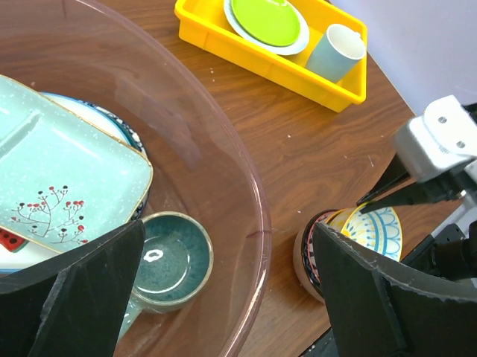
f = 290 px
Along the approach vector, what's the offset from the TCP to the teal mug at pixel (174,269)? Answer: 7.4 centimetres.
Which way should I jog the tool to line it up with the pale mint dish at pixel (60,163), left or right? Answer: Left.
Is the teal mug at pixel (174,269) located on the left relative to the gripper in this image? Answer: Yes.
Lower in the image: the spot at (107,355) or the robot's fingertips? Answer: The spot at (107,355).
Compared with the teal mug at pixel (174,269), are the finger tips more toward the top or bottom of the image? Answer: Top.
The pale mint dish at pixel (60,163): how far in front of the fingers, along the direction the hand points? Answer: 14.3 centimetres.
